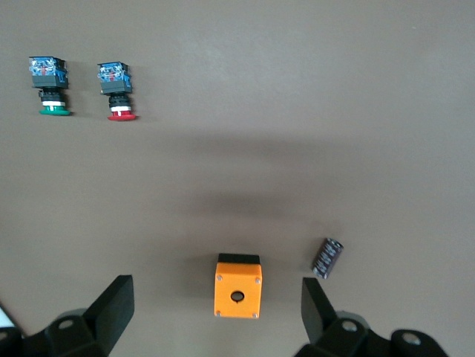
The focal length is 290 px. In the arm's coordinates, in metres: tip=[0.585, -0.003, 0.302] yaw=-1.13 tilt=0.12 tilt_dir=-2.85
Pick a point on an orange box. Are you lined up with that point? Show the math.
Orange box: pixel (238, 279)
Where the gripper would land: (233, 172)
Offset right in the picture ≈ 0.005 m
Offset up in the picture ≈ -0.155 m
Picture right, in the arm's axes = (cos(yaw), sin(yaw)) = (cos(-1.13), sin(-1.13)) = (0.427, -0.904)
Picture up, in the arm's axes = (-sin(yaw), cos(yaw)) = (0.904, 0.427)
Move = offset right * picture right + offset up * picture up = 0.005 * (0.427, -0.904) + (-0.155) * (0.904, 0.427) = (-0.138, -0.071) m
New position = tip + move = (0.585, -0.003) + (-0.138, -0.071) = (0.447, -0.074) m
Length of the move = sqrt((-0.138)^2 + (-0.071)^2) = 0.155 m
Lined up (within 0.02 m)? 0.155 >= 0.02, so no
